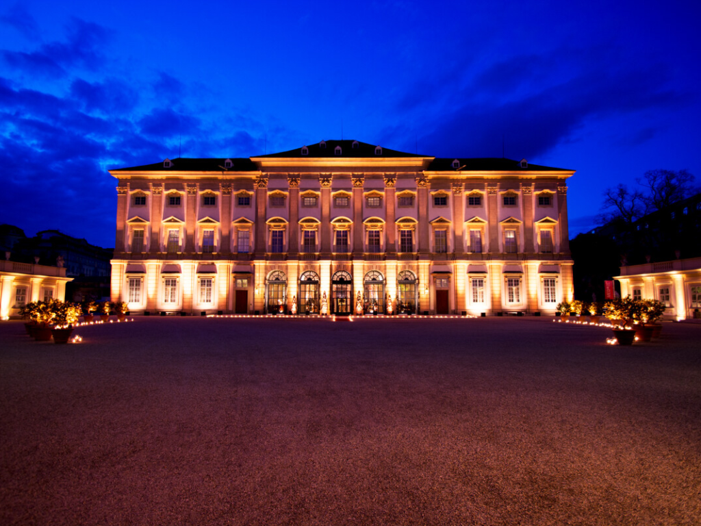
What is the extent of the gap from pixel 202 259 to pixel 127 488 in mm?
37490

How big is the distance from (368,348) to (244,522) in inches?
365

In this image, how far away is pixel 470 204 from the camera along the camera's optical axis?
3903 centimetres

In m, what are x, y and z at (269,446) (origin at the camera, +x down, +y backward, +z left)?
(2.04, -4.33, 0.91)

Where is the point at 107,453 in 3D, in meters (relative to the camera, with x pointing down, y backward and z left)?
(2.04, -4.15, 2.60)

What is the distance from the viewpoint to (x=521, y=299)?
125 ft

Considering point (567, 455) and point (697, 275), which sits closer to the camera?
point (567, 455)

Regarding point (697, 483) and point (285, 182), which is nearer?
point (697, 483)

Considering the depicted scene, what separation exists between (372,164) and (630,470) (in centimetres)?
3679

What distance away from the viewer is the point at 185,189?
129 feet

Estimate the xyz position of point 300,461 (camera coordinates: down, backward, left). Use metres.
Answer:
(2.02, -3.96, 0.51)

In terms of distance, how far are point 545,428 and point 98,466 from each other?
5044mm

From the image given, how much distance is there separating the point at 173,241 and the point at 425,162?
1051 inches

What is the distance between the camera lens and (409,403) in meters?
5.96

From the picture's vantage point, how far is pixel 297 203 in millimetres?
38594

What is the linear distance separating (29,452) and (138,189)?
40.7 metres

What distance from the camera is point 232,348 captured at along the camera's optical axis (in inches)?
481

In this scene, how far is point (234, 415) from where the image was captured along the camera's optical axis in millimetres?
5395

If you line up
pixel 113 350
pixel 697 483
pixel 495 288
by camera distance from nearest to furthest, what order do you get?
1. pixel 697 483
2. pixel 113 350
3. pixel 495 288

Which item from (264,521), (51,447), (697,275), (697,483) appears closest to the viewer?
(264,521)

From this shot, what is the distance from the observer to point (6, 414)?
541 centimetres

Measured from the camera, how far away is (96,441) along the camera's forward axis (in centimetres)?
446
